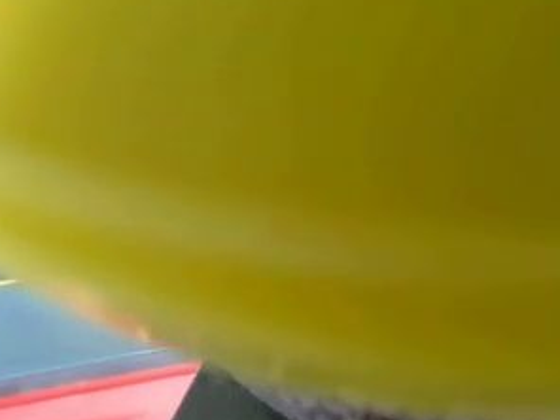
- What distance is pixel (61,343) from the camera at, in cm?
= 32.7
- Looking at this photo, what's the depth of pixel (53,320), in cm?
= 33.9
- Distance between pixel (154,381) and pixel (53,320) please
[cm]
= 6.7
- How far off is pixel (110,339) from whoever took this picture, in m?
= 0.324
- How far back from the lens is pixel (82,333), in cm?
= 32.9
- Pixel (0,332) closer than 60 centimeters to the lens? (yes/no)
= Yes.
